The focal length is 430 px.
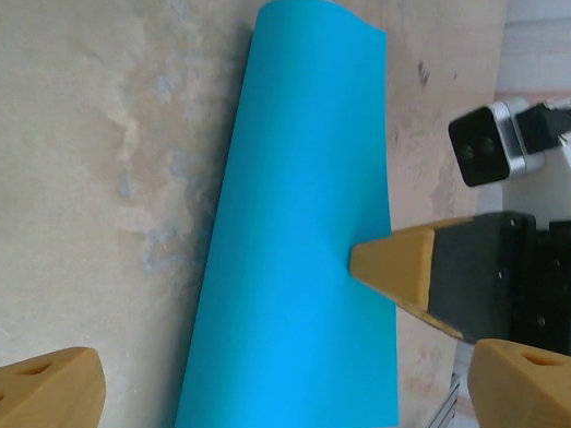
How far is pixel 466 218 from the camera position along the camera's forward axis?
19.9cm

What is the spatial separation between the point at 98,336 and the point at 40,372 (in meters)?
0.079

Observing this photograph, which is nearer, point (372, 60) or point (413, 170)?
point (372, 60)

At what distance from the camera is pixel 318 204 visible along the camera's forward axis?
0.621ft

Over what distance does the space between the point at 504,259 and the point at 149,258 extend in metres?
0.159

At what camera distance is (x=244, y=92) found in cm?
18.5

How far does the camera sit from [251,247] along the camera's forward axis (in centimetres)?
17.6

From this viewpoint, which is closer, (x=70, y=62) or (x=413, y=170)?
(x=70, y=62)

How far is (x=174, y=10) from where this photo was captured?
15.6 cm

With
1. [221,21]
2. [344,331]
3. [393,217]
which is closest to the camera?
[221,21]

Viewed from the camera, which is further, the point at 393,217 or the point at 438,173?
the point at 438,173

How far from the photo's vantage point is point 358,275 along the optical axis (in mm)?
201

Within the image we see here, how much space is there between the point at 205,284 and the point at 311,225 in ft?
0.173

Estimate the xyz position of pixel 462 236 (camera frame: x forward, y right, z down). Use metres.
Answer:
(0.191, 0.079, 0.010)

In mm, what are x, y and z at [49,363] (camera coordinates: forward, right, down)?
(82, -46, 29)

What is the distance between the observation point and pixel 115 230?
0.151m

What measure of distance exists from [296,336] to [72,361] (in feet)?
0.383

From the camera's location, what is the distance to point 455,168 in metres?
0.519

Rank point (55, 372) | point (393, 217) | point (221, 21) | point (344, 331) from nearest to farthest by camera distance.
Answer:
1. point (55, 372)
2. point (221, 21)
3. point (344, 331)
4. point (393, 217)

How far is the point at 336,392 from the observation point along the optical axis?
0.204m

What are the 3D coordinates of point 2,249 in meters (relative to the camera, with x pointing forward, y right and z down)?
(0.122, -0.083, 0.010)

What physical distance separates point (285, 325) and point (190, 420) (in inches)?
2.19
